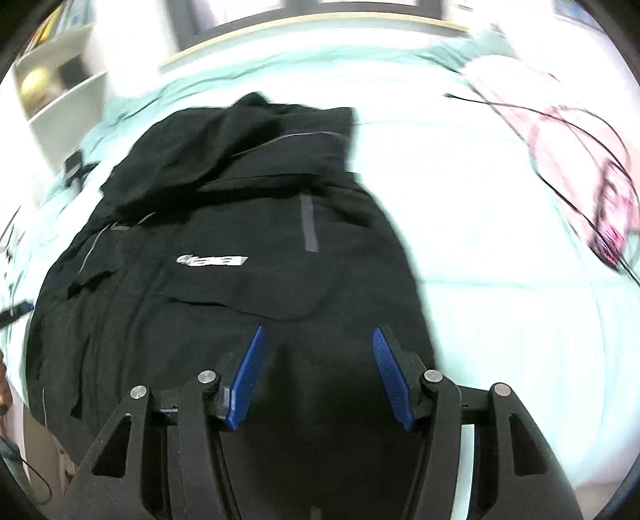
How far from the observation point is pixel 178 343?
0.654ft

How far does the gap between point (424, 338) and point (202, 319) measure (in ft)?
0.664

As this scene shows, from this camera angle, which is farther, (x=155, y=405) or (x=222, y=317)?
(x=222, y=317)

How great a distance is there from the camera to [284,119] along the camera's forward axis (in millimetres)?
343

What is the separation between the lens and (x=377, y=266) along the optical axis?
0.722ft

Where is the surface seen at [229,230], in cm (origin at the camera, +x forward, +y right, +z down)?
(27.1, -10.4, -4.1)

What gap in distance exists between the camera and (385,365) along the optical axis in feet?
0.304

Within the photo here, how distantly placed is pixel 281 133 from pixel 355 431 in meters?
0.380

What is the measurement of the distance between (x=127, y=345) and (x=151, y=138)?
326 millimetres

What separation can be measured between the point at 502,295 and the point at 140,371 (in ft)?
1.231

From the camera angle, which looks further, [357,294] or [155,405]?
[357,294]

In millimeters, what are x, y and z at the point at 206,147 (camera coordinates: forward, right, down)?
(287, -156, -165)

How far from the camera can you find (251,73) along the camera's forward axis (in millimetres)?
734

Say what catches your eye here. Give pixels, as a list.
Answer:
- white shelf (64,92)
- jacket (240,240)

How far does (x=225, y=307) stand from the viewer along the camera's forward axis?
22.0 cm

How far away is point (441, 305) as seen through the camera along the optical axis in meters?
0.202

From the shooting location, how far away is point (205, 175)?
27.5 centimetres
